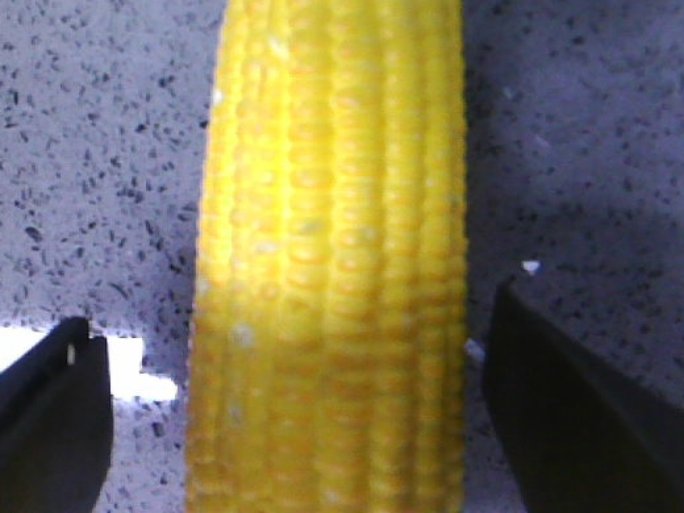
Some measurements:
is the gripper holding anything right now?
No, the jaws look open, with an ear of corn lying between them but not clearly gripped.
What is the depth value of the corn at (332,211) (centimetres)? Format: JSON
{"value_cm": 9.9}
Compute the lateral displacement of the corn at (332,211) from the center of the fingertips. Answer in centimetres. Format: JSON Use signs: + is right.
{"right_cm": 0.5}
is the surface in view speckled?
Yes, it's covered in small dark and light specks.
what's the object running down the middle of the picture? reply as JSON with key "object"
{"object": "ear of corn"}
